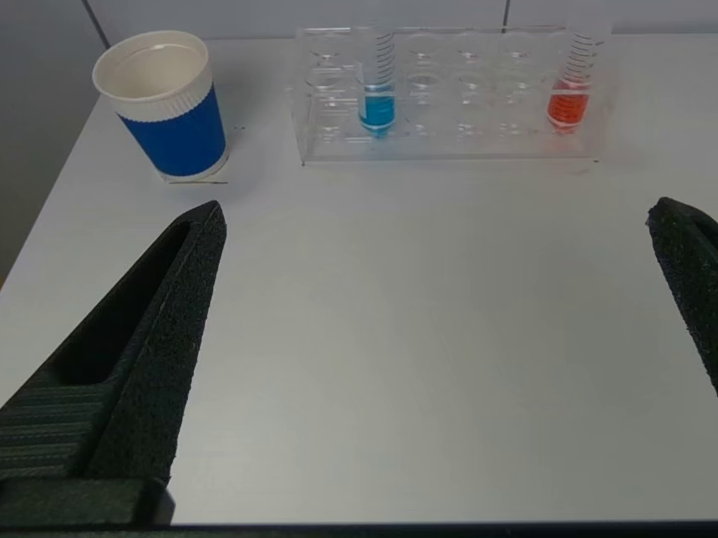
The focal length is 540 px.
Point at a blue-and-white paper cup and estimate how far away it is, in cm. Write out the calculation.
Position in the image: (153, 77)
Opposite edges: (144, 34), (173, 179)
Apparent span = sqrt((173 - 144)**2 + (179 - 34)**2) = 148 px
Actual span ~ 11.2 cm
Depth = focal length * actual span / apparent span = 540 * 11.2 / 148 = 40.9 cm
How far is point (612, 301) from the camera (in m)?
0.37
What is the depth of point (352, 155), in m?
0.46
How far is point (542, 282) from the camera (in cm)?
37.7
